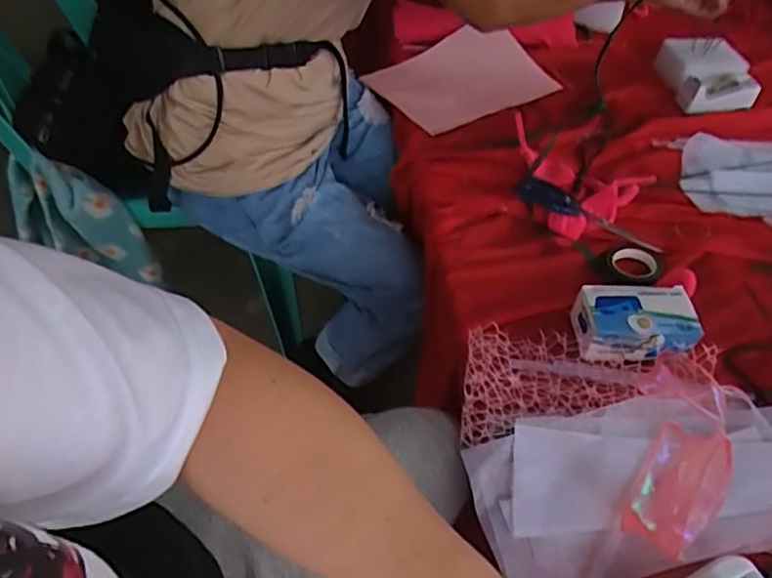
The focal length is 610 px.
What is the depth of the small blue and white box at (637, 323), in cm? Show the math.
Opposite edges: (570, 322), (701, 325)
Physical span ≈ 12.9 cm
Apparent span = √((701 - 570)² + (325 - 322)²) = 131 px
Depth = focal length · physical span / apparent span = 610 · 12.9 / 131 = 60.1 cm
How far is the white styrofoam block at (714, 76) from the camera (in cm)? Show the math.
Opposite edges: (659, 75), (752, 76)
Physical span ≈ 13.8 cm
Apparent span = √((752 - 659)² + (76 - 75)²) = 93 px
Depth = focal length · physical span / apparent span = 610 · 13.8 / 93 = 90.5 cm
